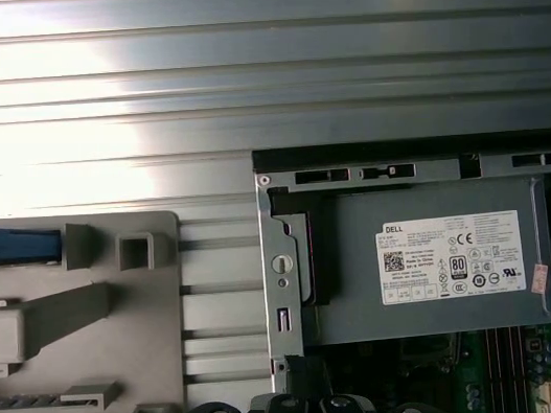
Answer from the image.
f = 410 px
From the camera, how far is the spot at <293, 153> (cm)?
20.8cm.

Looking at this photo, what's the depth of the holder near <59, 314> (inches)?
10.8in.

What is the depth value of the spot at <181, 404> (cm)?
36.0cm.

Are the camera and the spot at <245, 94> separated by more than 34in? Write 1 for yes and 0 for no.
0

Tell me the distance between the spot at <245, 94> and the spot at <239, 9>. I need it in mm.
81mm.

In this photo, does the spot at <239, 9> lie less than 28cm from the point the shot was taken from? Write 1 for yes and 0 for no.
0

